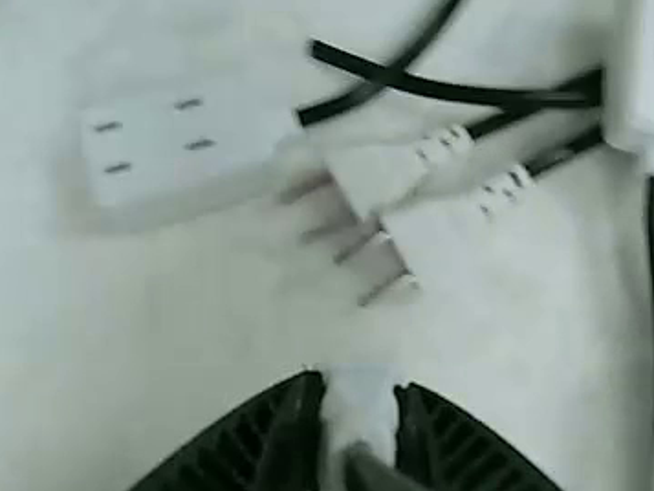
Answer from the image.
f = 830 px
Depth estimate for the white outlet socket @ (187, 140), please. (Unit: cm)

23

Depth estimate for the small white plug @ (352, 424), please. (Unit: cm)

12

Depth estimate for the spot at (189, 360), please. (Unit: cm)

22

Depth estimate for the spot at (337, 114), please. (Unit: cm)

24

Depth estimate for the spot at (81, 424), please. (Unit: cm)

22

